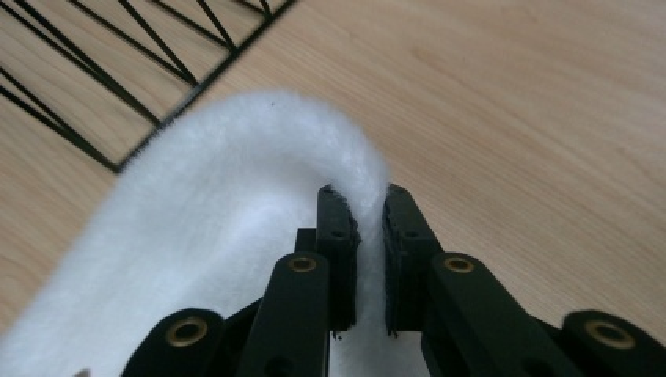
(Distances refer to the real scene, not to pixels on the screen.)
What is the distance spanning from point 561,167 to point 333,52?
13.5 centimetres

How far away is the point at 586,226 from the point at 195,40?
23.5 centimetres

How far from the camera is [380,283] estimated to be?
9.4 centimetres

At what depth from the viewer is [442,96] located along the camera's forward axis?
0.18m

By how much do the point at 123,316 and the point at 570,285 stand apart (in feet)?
0.63

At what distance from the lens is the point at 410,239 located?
0.08 meters

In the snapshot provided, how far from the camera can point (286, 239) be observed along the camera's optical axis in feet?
0.50

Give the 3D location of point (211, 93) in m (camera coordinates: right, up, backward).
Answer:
(-0.069, 0.054, -0.195)

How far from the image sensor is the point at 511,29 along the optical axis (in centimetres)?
19.6

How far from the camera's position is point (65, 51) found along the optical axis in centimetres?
21.1

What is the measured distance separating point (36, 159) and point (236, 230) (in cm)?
12.6

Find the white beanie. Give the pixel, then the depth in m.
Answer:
[228,220], 0.158 m

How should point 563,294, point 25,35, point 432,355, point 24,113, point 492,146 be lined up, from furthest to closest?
point 25,35, point 24,113, point 492,146, point 563,294, point 432,355

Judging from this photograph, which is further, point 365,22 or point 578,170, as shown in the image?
point 365,22

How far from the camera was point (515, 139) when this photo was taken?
0.564 ft

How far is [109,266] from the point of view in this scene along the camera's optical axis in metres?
0.15

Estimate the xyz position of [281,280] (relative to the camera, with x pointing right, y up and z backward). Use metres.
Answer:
(-0.010, -0.018, -0.065)

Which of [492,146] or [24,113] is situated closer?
[492,146]
